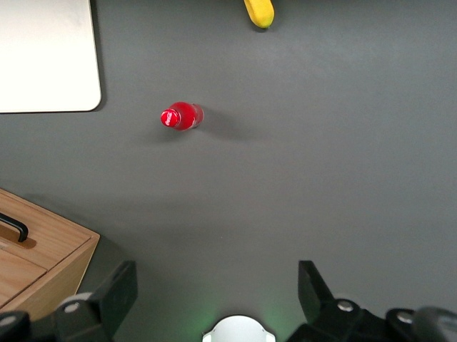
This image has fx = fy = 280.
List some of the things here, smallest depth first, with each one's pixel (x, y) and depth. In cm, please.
- red bottle: [181, 116]; 45.6 cm
- wooden drawer cabinet: [49, 266]; 52.1 cm
- silver laptop: [48, 60]; 58.6 cm

